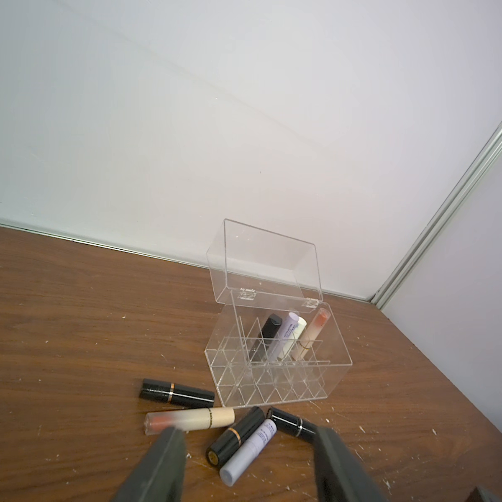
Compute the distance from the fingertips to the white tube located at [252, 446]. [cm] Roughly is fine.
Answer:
I estimate 23 centimetres.
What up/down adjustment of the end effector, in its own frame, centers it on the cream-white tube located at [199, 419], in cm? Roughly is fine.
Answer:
The TCP, moving up or down in the gripper's own frame to center on the cream-white tube located at [199, 419], needs to go 17 centimetres down.
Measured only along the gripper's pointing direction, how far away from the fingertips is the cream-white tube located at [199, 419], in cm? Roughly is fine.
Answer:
Looks like 14 centimetres.
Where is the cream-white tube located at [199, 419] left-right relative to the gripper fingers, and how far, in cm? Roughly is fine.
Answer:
5 centimetres to the left to line up with the cream-white tube located at [199, 419].
